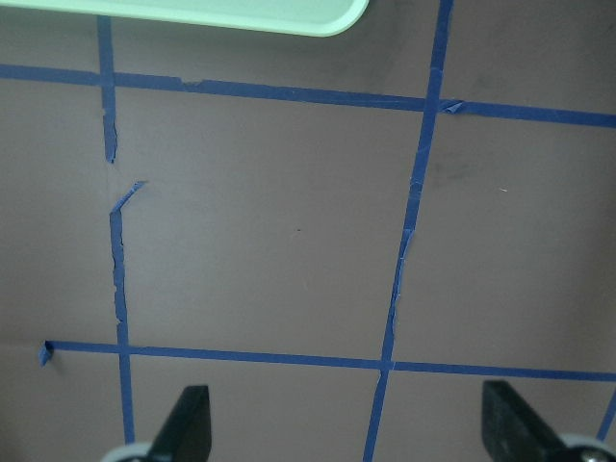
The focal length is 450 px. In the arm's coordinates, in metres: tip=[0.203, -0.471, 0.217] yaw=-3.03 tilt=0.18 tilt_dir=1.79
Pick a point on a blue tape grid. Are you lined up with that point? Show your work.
Blue tape grid: at (110, 79)
Spot straight below the gripper: (319, 226)
Offset right in the picture ≈ -0.153 m
Offset up in the picture ≈ 0.121 m
Picture right, in the arm's axes = (cos(yaw), sin(yaw)) = (cos(-3.03), sin(-3.03)) = (-0.994, -0.111)
Picture up, in the arm's axes = (-sin(yaw), cos(yaw)) = (0.111, -0.994)
Move = offset right × picture right + offset up × picture up = -0.153 × (-0.994, -0.111) + 0.121 × (0.111, -0.994) = (0.166, -0.103) m
New position = tip + move = (0.203, -0.471) + (0.166, -0.103) = (0.369, -0.574) m
Distance to move = √(0.166² + (-0.103)²) = 0.195 m
Lined up (within 0.02 m)? 0.195 ≥ 0.02, so no
